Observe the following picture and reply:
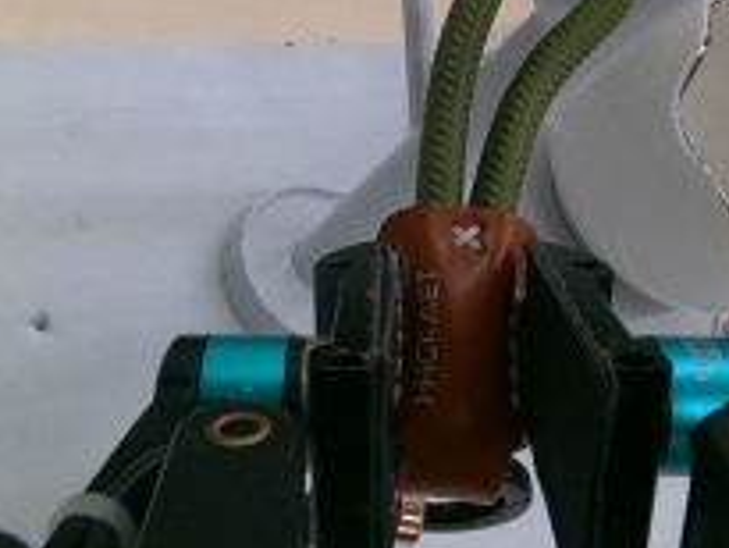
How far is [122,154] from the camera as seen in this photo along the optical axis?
0.812 ft

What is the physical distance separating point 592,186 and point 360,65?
0.351 ft

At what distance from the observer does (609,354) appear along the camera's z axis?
0.239ft

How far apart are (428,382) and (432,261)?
0.015 m

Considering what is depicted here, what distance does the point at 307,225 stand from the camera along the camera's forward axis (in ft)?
0.836

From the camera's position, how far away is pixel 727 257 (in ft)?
0.852

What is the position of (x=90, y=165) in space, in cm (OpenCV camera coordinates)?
(-8.4, -3.4, 24.0)

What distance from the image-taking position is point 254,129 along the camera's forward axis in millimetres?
278

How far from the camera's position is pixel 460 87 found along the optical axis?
98 millimetres

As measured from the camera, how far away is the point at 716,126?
0.341 meters

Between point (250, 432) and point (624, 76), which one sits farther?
point (624, 76)

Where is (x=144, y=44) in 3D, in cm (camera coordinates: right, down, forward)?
(-7.7, -8.0, 27.0)

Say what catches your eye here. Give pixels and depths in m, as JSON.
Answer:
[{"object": "brown leather key fob", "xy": [453, 343], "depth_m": 0.093}]

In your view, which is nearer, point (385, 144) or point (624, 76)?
point (624, 76)

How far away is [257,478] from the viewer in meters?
0.063

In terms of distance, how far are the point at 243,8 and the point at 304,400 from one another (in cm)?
27.8

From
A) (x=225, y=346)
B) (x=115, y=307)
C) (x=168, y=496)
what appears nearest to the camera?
(x=168, y=496)

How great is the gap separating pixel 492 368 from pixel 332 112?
8.76 inches
